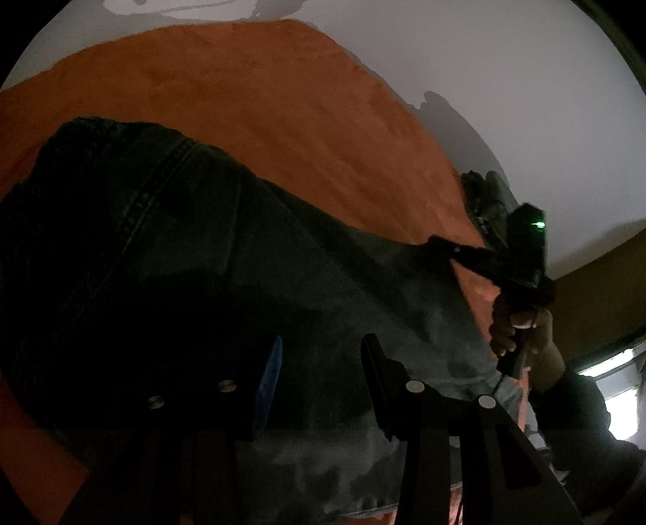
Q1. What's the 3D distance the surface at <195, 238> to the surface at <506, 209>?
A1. About 35.1 inches

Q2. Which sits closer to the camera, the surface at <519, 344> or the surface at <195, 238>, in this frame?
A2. The surface at <195, 238>

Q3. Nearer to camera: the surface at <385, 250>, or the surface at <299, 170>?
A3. The surface at <385, 250>

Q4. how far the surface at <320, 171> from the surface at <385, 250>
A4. About 6.3 inches

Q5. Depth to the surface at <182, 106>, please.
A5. About 8.4 inches

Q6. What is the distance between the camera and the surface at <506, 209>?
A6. About 25.8 inches

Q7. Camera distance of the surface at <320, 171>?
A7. About 12.2 inches

